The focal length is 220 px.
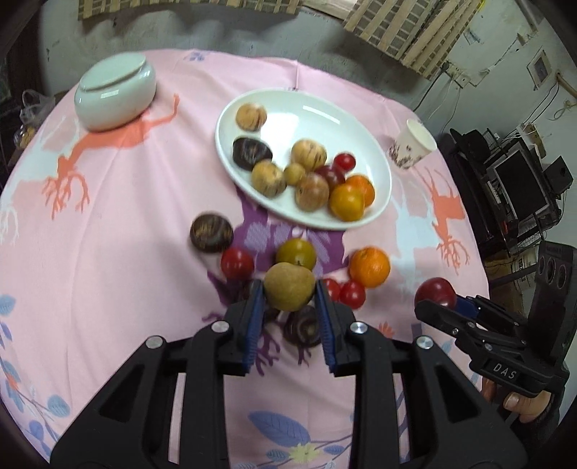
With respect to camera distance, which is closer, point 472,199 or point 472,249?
point 472,249

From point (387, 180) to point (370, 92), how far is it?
0.35 meters

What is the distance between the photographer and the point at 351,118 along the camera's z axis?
0.34 m

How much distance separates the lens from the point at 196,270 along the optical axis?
192 millimetres

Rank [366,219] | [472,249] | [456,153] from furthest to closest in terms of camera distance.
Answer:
1. [456,153]
2. [472,249]
3. [366,219]

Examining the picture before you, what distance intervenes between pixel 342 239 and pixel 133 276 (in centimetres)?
23.6

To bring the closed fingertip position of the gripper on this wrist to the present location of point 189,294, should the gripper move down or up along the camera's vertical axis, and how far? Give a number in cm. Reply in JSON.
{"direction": "down", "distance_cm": 2.5}

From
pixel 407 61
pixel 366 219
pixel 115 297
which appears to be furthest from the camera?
pixel 407 61

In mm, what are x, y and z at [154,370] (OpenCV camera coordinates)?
(-44, 46, 52)

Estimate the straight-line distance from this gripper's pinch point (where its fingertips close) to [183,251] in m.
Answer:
0.12

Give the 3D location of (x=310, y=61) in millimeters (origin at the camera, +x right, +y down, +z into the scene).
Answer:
(94, -726, 756)

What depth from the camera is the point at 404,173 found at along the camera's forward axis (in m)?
0.37

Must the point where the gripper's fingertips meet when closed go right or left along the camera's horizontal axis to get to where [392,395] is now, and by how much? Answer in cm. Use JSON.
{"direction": "right", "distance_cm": 2.9}

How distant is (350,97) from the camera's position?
0.42 metres

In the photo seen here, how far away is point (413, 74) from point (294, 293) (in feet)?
3.84

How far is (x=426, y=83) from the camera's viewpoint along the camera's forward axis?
77.5cm

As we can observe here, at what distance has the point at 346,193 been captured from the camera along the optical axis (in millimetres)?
230

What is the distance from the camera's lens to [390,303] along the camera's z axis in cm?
25.0

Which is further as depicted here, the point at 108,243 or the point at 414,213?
the point at 414,213

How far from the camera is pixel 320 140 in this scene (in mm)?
328

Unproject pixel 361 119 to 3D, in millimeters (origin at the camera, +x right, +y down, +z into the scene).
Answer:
(146, -220, 390)

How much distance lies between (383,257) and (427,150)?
22.3 cm

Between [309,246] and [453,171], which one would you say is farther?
[453,171]

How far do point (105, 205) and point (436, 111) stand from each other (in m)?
1.41

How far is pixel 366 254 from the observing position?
22.7 cm

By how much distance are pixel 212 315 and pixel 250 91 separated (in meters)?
0.34

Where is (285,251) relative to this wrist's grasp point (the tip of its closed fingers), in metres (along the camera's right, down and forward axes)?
(-0.003, -0.014, 0.076)
